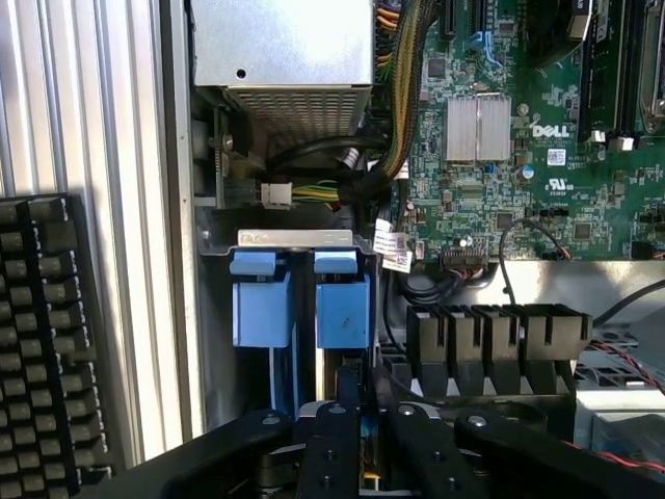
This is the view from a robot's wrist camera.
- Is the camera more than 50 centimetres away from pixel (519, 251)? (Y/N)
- N.
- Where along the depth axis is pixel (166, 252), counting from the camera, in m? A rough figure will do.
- Approx. 0.32 metres.
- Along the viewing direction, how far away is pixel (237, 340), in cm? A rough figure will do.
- Approx. 16 centimetres.
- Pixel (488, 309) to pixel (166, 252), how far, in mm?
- Approx. 242 millimetres.
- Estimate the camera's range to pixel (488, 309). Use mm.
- Approx. 253 millimetres.
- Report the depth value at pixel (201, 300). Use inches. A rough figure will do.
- Approx. 6 inches.
